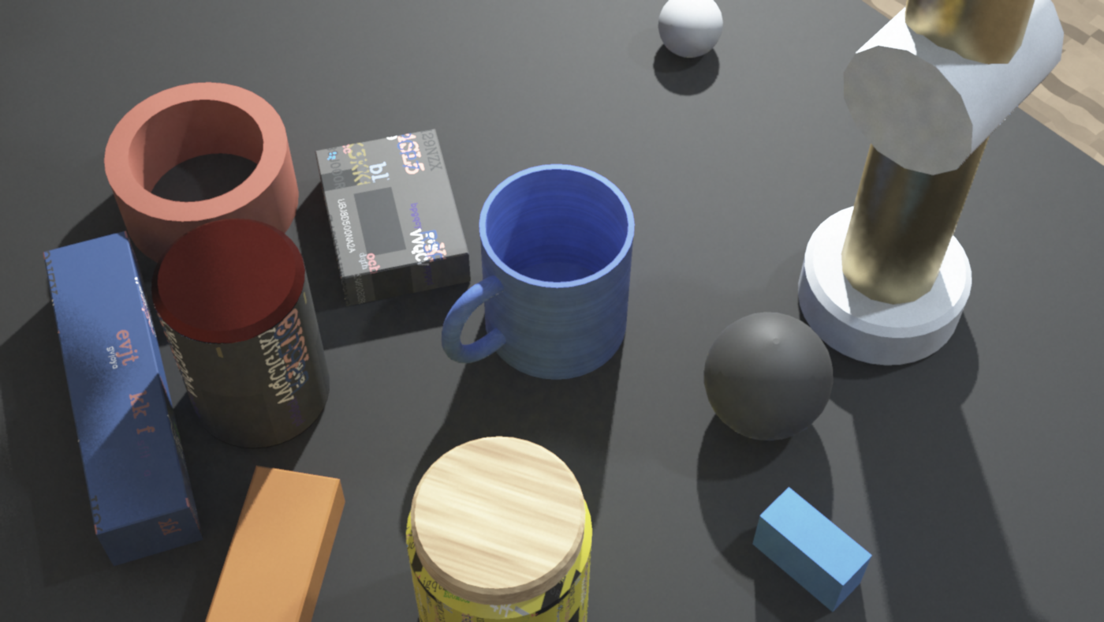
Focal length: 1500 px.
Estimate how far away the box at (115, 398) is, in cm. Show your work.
True span ≈ 4.8 cm
Endpoints: (72, 409), (167, 387)
Span in pixels = √((167 - 72)² + (409 - 387)²) = 98 px
Distance = focal length · true span / span in pixels = 1500 · 4.8 / 98 = 73.5 cm
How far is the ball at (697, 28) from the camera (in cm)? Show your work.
True span ≈ 3.9 cm
Endpoints: (658, 28), (721, 28)
Span in pixels = 721 - 658 = 63 px
Distance = focal length · true span / span in pixels = 1500 · 3.9 / 63 = 92.9 cm
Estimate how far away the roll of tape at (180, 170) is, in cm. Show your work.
True span ≈ 10.0 cm
Endpoints: (111, 187), (288, 146)
Span in pixels = √((288 - 111)² + (187 - 146)²) = 182 px
Distance = focal length · true span / span in pixels = 1500 · 10.0 / 182 = 82.4 cm
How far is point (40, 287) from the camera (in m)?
0.853
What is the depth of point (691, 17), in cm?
92.3
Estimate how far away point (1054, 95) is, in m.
2.151
